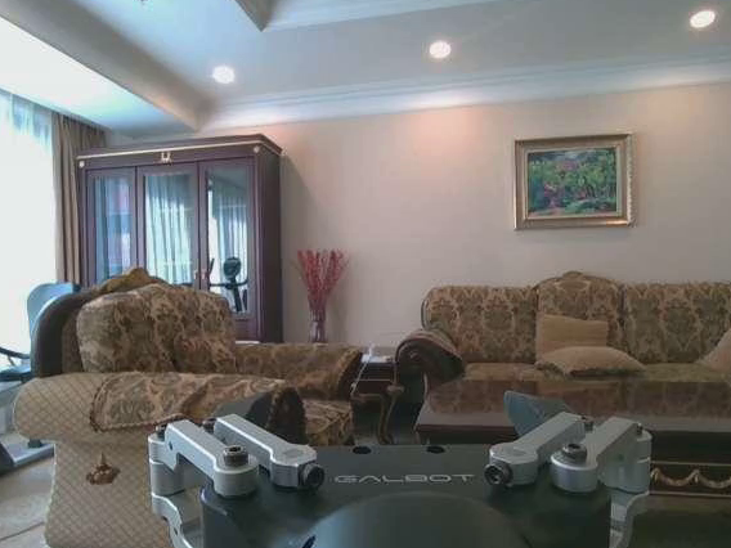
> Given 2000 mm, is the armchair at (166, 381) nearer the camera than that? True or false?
True
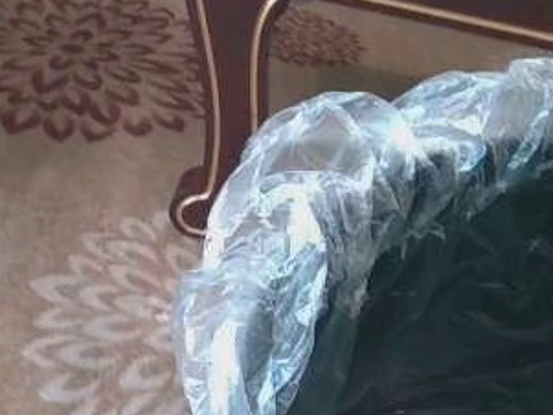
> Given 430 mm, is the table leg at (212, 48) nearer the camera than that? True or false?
False
